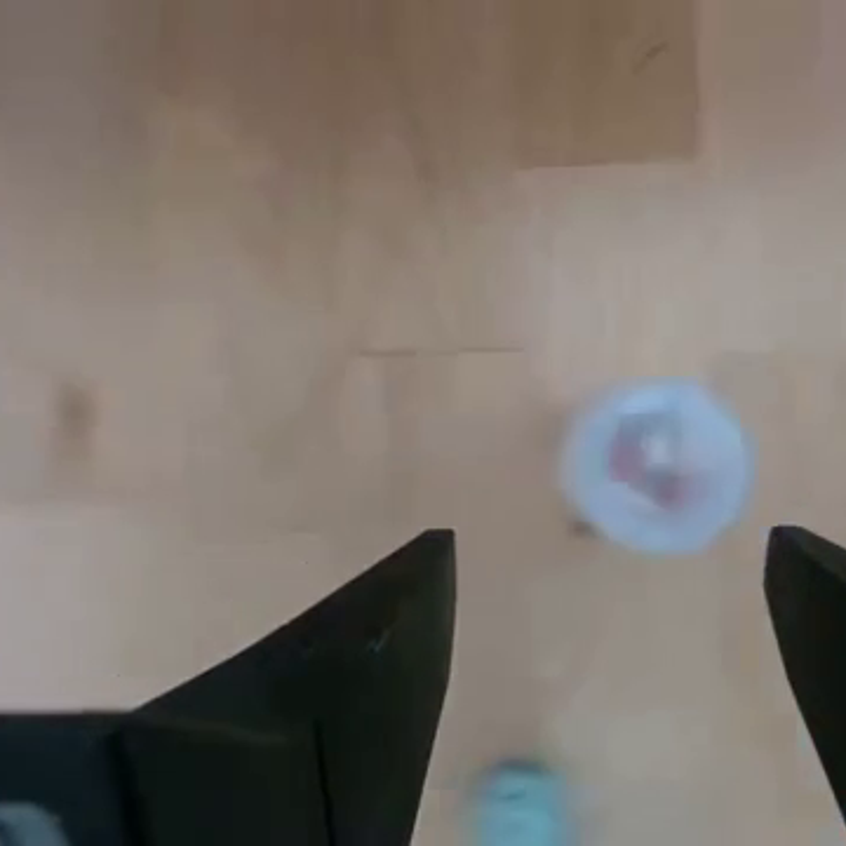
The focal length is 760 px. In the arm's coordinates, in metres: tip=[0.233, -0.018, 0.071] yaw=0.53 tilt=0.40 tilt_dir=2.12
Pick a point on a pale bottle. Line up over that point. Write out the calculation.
Pale bottle: at (656, 461)
Where the gripper would land: (579, 514)
Gap right in the image ≈ 0.019 m
Gap up in the image ≈ 0.013 m
Image right, in the arm's axes = (cos(yaw), sin(yaw)) = (cos(0.53), sin(0.53)) = (0.863, 0.506)
Image up, in the arm's axes = (-sin(yaw), cos(yaw)) = (-0.506, 0.863)
Move = gap right × image right + gap up × image up = 0.019 × (0.863, 0.506) + 0.013 × (-0.506, 0.863) = (0.010, 0.021) m
New position = tip + move = (0.233, -0.018) + (0.010, 0.021) = (0.243, 0.003) m
Length of the move = √(0.010² + 0.021²) = 0.023 m
Already lined up (within 0.02 m)? 0.023 ≥ 0.02, so no
